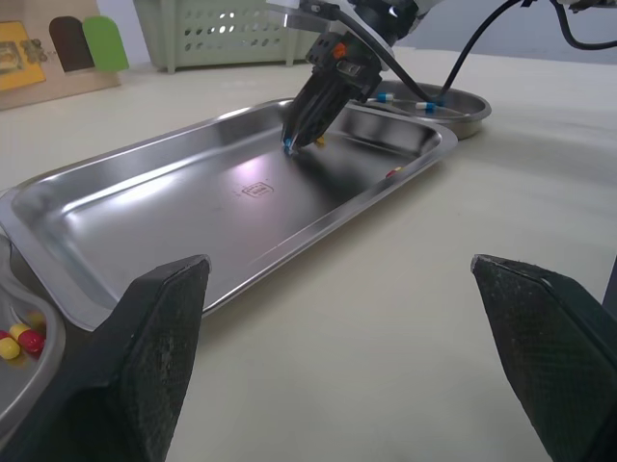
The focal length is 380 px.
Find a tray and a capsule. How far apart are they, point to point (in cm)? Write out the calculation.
Tray: pixel (213, 188), depth ≈ 29.2 cm
Capsule: pixel (31, 341), depth ≈ 15.7 cm
Difference in the image plane ≈ 9.0 cm
Depth difference = 29.2 − 15.7 = 13.5 cm
Total distance = √(difference in the image plane² + depth difference²) = √(9.0² + 13.5²) = 16.2 cm
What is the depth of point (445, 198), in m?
0.26
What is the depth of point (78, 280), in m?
0.20
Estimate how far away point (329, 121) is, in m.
0.33
